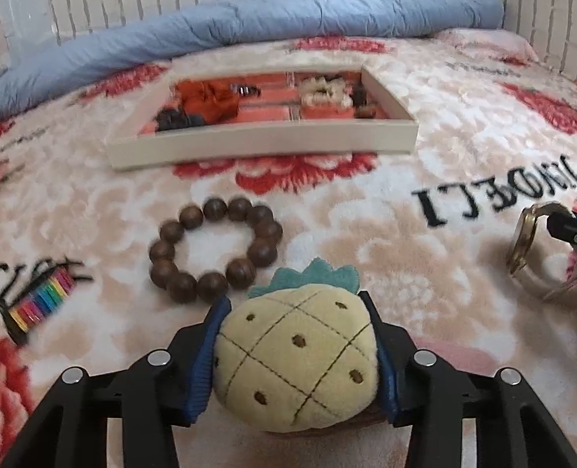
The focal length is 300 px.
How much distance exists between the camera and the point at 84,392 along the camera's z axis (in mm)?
57

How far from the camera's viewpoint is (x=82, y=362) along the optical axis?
14.4 cm

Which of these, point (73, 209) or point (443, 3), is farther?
point (443, 3)

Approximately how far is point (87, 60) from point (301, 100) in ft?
2.54

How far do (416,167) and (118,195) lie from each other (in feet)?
0.97

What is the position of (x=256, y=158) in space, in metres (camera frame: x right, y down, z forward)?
(-0.032, -0.075, 0.295)

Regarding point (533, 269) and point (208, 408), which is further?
point (533, 269)

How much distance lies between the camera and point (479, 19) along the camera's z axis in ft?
2.31

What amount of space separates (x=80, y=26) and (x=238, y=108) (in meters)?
1.20

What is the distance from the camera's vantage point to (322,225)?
0.728 ft

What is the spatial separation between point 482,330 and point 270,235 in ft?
0.48

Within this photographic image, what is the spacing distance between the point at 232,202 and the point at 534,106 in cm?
60.2

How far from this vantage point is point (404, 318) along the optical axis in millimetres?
154

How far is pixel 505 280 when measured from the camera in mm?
168

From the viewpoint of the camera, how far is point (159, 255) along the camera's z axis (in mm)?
197

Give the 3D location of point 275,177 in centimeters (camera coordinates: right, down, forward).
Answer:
(-1.1, -5.0, 26.8)

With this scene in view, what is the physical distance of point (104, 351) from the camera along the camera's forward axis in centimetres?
15.1

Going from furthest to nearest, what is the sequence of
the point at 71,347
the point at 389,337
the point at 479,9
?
the point at 479,9
the point at 71,347
the point at 389,337

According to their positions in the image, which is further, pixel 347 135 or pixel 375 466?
pixel 347 135

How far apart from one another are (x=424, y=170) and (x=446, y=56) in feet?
2.07

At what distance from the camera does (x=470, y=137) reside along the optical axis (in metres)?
0.31

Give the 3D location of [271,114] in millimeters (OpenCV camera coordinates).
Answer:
(-22, -151, 364)

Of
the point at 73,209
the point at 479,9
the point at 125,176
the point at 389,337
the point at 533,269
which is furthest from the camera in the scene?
the point at 479,9
